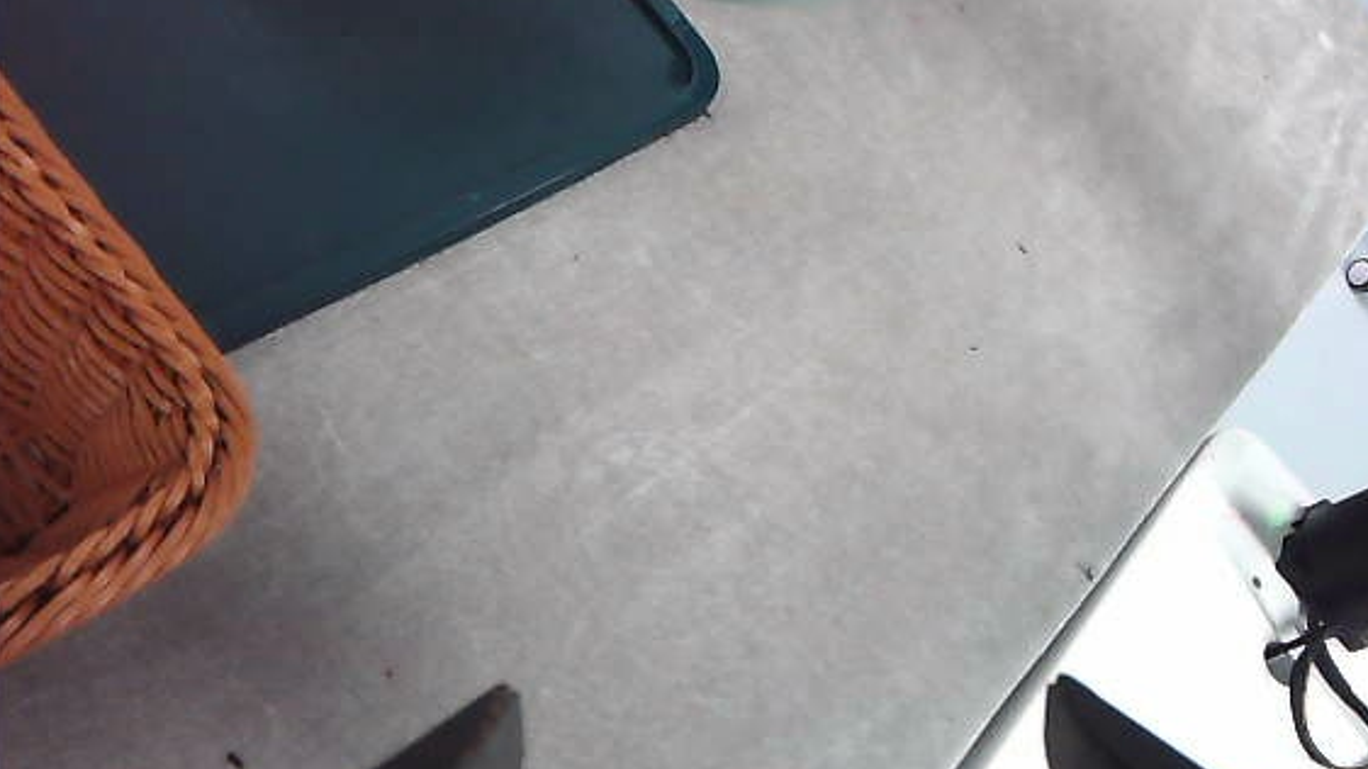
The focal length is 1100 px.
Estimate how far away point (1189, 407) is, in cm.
53.5
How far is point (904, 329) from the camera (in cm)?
46.4
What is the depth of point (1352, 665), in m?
0.51
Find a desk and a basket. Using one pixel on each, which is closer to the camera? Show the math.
Desk: at (721, 422), depth ~ 39.9 cm
Basket: at (88, 446), depth ~ 27.2 cm
Depths: 27.2 < 39.9
Closer to the camera: basket
